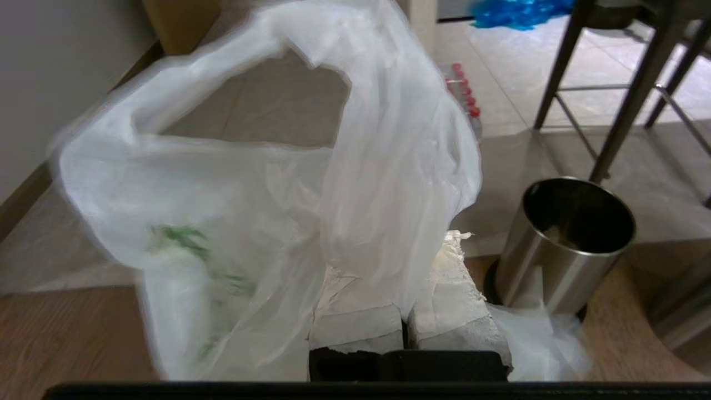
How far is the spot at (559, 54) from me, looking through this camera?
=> 116.5cm
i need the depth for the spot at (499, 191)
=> 114.5cm
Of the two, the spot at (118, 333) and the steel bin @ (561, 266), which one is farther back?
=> the spot at (118, 333)
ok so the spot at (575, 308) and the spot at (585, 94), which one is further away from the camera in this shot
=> the spot at (585, 94)
